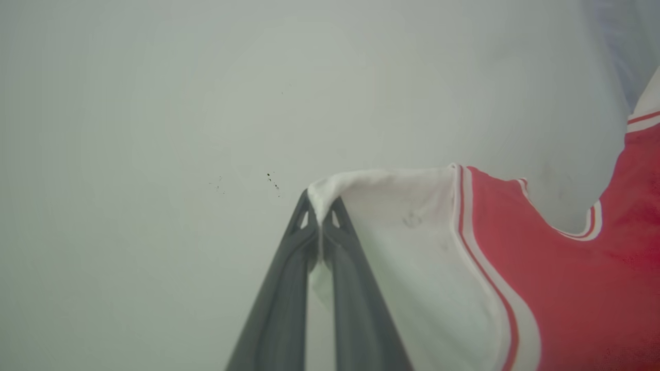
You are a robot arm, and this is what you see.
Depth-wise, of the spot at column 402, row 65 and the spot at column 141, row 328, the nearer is the spot at column 141, row 328.
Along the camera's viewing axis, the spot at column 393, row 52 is 522 millimetres out.
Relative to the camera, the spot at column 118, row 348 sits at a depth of 406 millimetres.
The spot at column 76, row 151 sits 392 millimetres from the camera.
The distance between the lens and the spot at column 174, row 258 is 429 millimetres.
